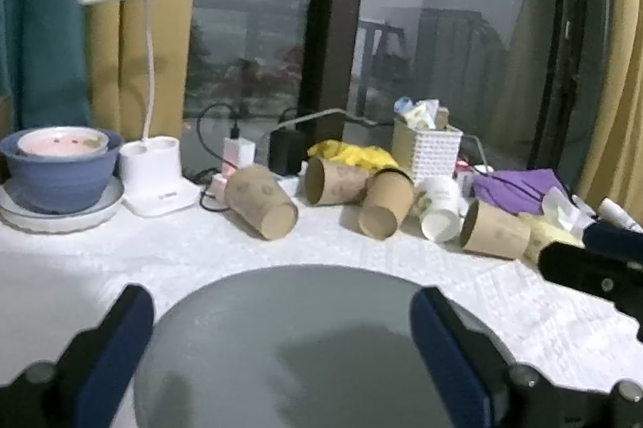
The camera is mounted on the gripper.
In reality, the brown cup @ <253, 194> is 59 mm wide.
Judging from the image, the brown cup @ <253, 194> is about 103 mm long.
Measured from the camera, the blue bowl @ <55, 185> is 414 mm away.
